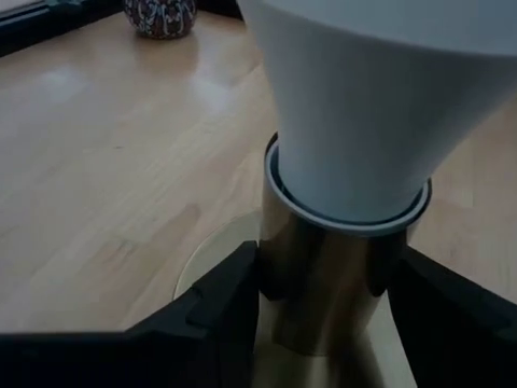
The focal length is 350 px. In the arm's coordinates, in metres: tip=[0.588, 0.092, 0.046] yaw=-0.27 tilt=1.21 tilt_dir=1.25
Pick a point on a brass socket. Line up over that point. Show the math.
Brass socket: at (327, 268)
Where the gripper would land: (310, 302)
Gap right in the image ≈ -0.005 m, ignoring height (the point only appears right of the landing spot because of the viewpoint)
Gap up in the image ≈ -0.021 m, ignoring height (the point only appears above the landing spot because of the viewpoint)
Image right, in the arm's axes = (cos(yaw), sin(yaw)) = (cos(-0.27), sin(-0.27)) = (0.964, -0.267)
Image up, in the arm's axes = (-sin(yaw), cos(yaw)) = (0.267, 0.964)
Move = gap right × image right + gap up × image up = -0.005 × (0.964, -0.267) + (-0.021) × (0.267, 0.964) = (-0.010, -0.019) m
Goal = tip + move = (0.588, 0.092) + (-0.010, -0.019) = (0.578, 0.073) m
Distance to move = √((-0.010)² + (-0.019)²) = 0.021 m
Lined up to begin with (within 0.02 m)? 0.021 ≥ 0.02, so no
